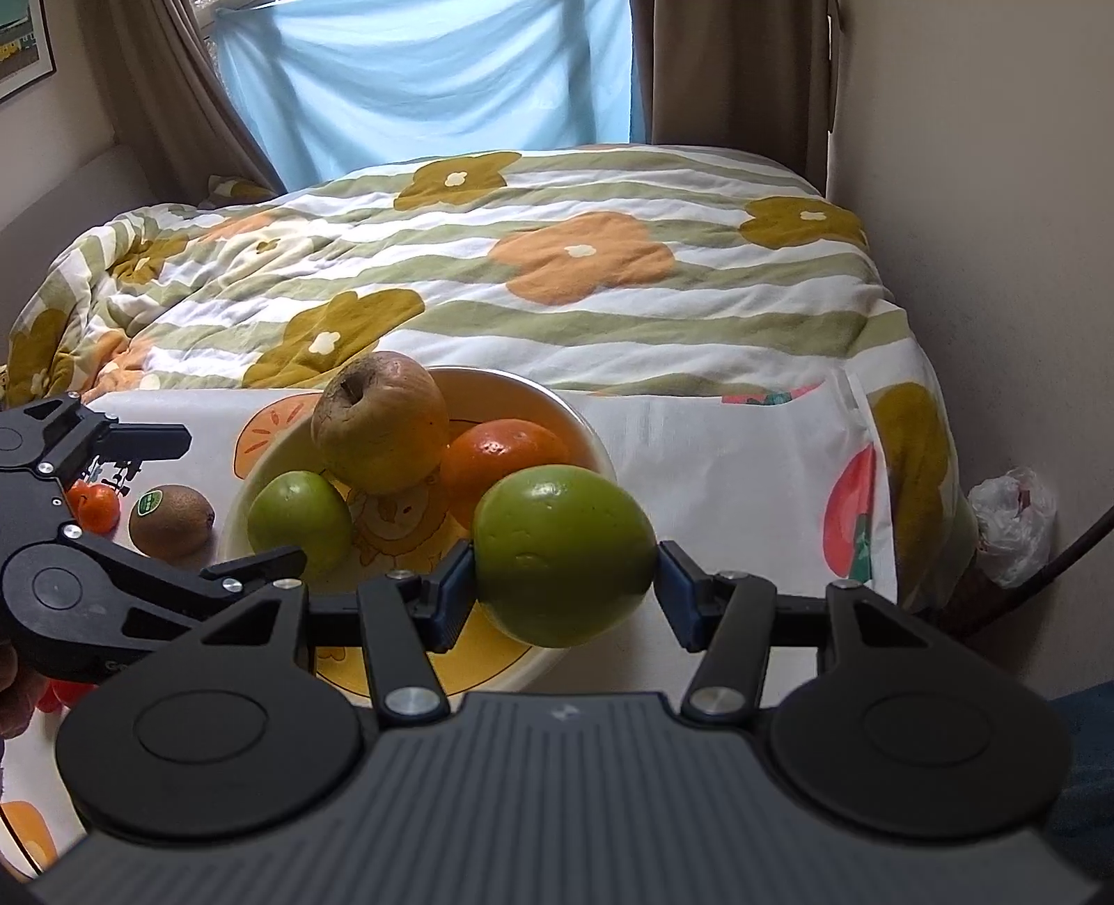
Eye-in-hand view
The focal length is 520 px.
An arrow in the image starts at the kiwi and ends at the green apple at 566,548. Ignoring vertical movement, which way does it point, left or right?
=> right
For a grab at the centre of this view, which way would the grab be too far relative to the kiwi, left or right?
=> right
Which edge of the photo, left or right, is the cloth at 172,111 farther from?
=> right
